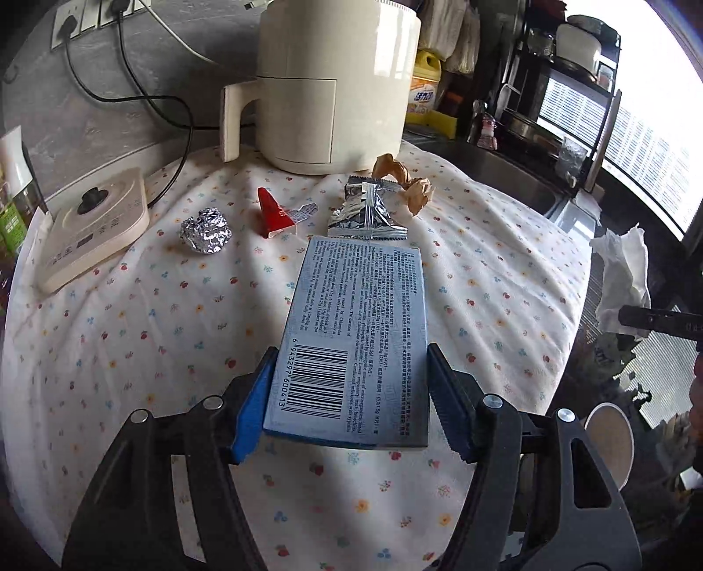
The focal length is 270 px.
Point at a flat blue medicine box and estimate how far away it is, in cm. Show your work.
Location: (356, 334)
Endpoints: (282, 338), (426, 350)
Apparent size = √((426 - 282)² + (350 - 338)²) = 144 px
Physical size ≈ 6.0 cm
Depth = focal length · physical size / apparent size = 270 · 6.0 / 144 = 11.2 cm
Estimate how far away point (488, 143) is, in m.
0.49
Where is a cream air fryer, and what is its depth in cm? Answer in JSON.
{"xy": [334, 84], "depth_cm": 24.3}
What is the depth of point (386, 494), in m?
0.11
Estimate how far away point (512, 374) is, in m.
0.17
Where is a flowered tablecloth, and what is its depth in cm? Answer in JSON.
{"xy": [132, 334], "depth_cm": 15.8}
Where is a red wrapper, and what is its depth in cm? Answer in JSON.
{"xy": [275, 213], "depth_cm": 23.2}
